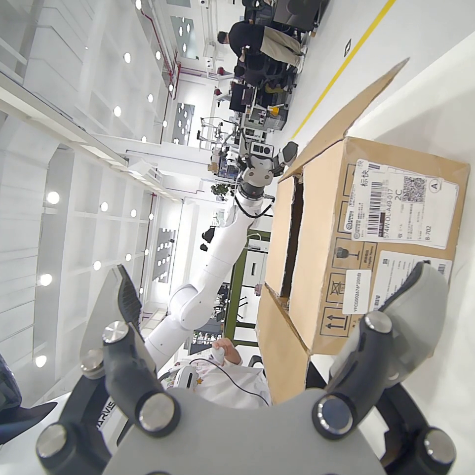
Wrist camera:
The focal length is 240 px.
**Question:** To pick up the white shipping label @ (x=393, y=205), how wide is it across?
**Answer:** 80 mm

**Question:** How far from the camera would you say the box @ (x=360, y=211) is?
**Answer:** 251 mm

